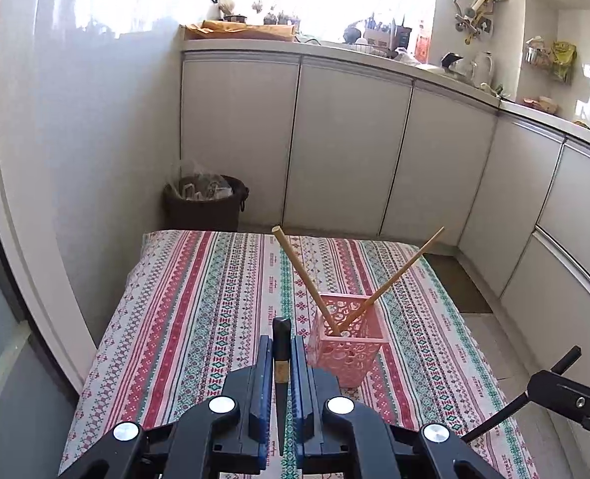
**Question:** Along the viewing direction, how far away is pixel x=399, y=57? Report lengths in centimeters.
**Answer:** 121.6 centimeters

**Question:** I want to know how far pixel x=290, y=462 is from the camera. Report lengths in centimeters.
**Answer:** 26.3 centimeters

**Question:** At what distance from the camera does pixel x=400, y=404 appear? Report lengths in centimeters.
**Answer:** 33.7 centimeters

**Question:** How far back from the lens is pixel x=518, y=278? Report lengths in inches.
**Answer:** 33.8 inches

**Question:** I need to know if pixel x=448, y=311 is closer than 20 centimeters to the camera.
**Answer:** nope

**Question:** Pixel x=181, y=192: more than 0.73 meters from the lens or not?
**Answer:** yep

